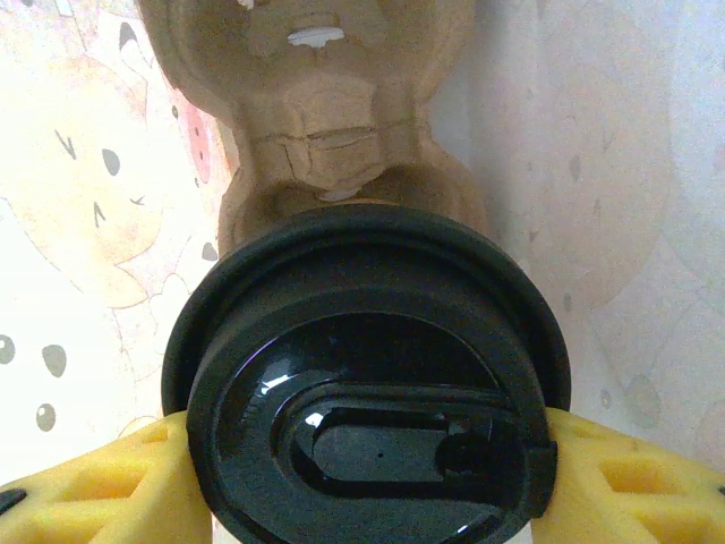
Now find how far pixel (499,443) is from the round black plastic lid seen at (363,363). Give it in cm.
2.9 centimeters
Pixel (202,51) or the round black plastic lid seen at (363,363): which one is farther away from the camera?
Pixel (202,51)
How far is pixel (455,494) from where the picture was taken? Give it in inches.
3.2 inches
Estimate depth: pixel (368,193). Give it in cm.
17.0 centimeters
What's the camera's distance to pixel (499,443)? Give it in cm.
7.8 centimeters
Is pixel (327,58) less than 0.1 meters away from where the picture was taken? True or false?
False
